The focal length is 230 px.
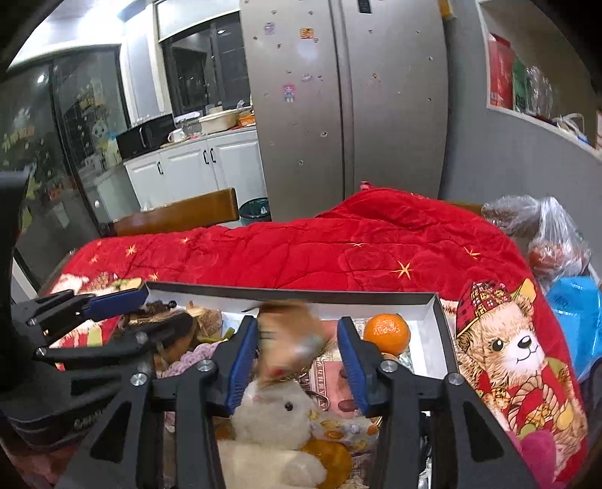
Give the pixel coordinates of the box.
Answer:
[301, 297]

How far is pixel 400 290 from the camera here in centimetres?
22.9

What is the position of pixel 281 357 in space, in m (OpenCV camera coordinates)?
(-0.007, 0.043, 0.097)

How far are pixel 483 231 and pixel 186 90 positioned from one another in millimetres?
2239

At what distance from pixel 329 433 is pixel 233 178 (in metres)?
1.607

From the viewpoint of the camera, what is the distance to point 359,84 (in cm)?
72.3

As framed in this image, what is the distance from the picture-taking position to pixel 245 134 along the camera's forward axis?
50.99 inches

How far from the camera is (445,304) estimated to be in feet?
0.652

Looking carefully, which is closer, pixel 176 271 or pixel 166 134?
pixel 176 271

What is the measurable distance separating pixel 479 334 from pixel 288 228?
0.927 ft

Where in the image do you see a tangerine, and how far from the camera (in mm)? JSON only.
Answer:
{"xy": [388, 331], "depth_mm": 153}

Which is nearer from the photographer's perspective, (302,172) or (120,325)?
(120,325)

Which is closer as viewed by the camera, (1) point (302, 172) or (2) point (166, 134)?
(1) point (302, 172)

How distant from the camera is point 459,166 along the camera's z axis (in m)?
0.807

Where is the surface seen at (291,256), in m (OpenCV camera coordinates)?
(-0.006, -0.004, 0.293)

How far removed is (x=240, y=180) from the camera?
1505 millimetres

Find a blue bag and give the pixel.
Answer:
[576, 309]

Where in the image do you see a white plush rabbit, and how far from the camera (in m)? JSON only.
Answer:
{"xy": [275, 418], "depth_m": 0.098}

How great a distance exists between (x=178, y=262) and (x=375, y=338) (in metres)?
0.279

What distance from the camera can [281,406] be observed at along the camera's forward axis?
10.4cm

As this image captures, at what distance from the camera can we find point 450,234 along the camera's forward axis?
27.6 centimetres
